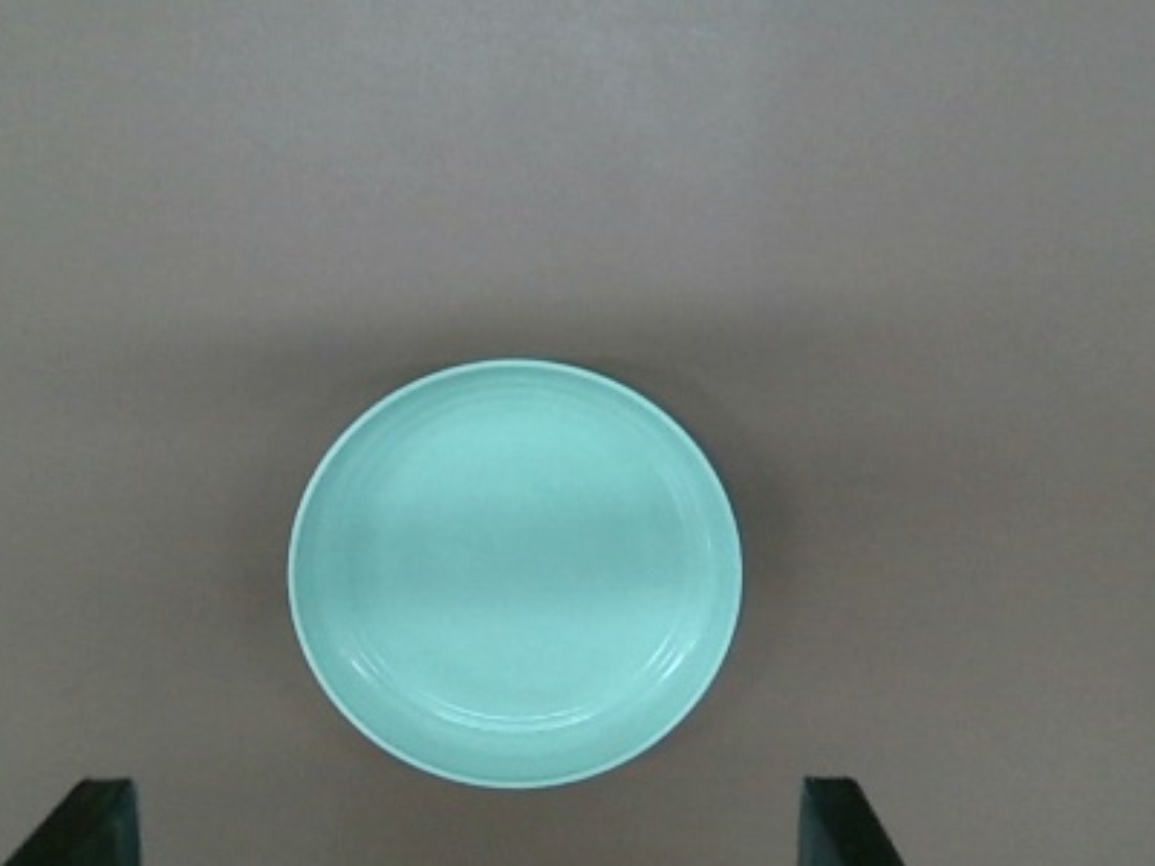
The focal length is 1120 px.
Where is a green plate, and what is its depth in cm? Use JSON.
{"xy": [518, 538], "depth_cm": 50.4}
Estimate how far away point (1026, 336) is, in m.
0.494
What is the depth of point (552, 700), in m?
0.515
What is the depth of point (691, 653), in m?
0.500
